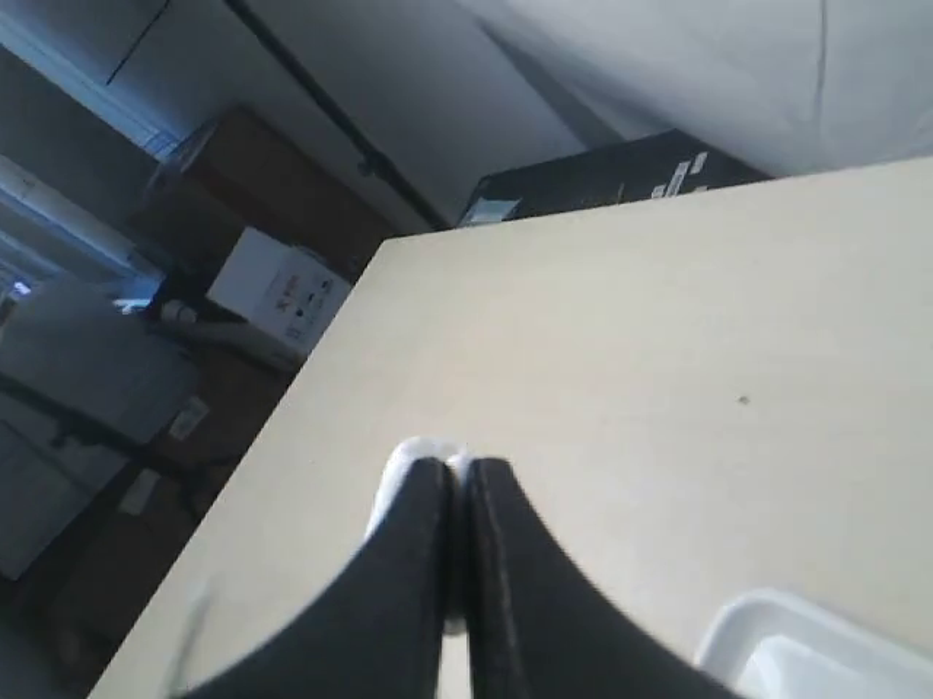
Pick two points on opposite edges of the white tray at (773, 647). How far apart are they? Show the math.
Real size ≈ 8.5 cm
Edge pixels: (703, 644), (894, 644)
Size in the image = 894 - 703 = 191 px
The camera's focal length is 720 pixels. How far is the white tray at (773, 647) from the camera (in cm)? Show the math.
Distance = focal length · real size / size in the image = 720 · 8.5 / 191 = 32.0 cm
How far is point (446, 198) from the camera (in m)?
1.63
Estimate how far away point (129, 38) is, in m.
1.81
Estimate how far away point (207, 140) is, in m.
1.78
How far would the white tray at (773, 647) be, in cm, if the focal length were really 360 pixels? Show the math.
Distance = focal length · real size / size in the image = 360 · 8.5 / 191 = 16.0 cm
